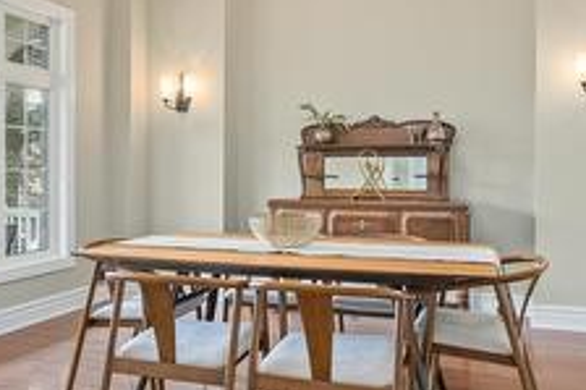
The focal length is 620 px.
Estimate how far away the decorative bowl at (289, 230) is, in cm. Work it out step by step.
Endpoints: (249, 226), (321, 226)
Physical span ≈ 34.9 cm
Span in pixels = 321 - 249 = 72 px
Depth = focal length × physical span / span in pixels = 620 × 34.9 / 72 = 300.5 cm
